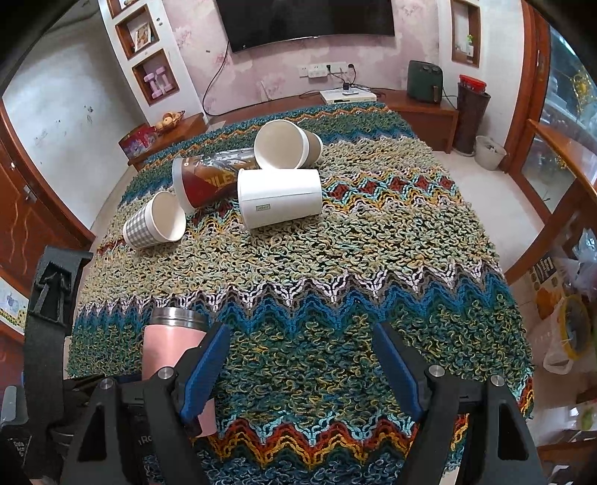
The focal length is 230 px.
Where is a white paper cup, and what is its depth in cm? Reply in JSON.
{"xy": [270, 196], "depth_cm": 22.2}
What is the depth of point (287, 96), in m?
1.34
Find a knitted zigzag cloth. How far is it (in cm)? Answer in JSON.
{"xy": [396, 248], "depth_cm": 22.7}
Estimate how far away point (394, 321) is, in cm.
18.8
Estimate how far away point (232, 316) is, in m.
0.22
